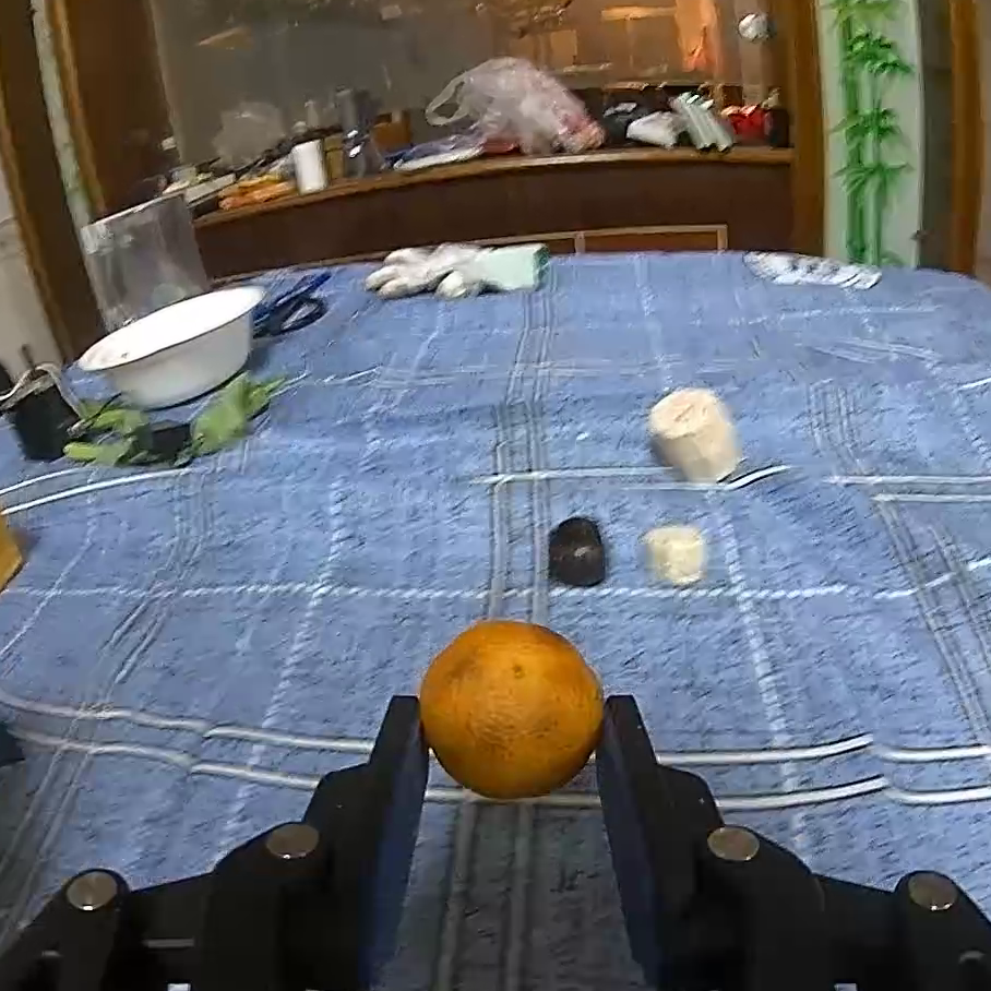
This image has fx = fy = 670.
I need the width of the dull orange fruit. Answer: 3.0cm
What's the distance from my viewpoint to the white bowl? Answer: 40.2cm
The blue plaid cloth is how far from the camera? Answer: 18.4cm
